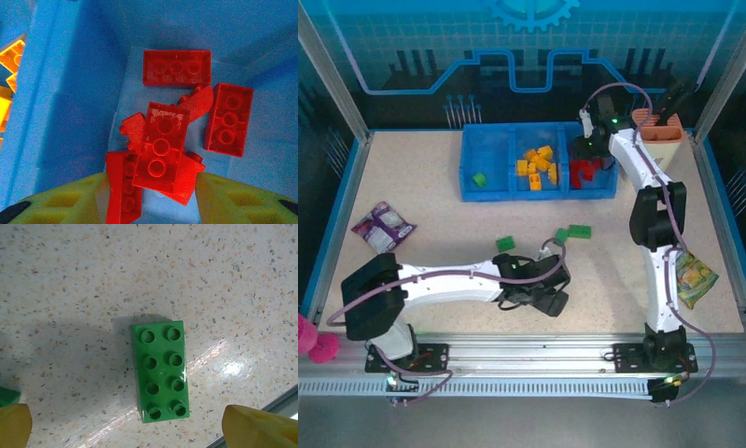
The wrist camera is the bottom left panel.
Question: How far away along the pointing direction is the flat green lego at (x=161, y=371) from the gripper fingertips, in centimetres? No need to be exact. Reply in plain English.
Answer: Counting only the direction the gripper points, the flat green lego at (x=161, y=371) is ahead of the jaw tips by 4 cm.

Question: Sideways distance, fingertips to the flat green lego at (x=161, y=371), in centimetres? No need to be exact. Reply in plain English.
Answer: Taken left-right from the claw, the flat green lego at (x=161, y=371) is located 2 cm right.

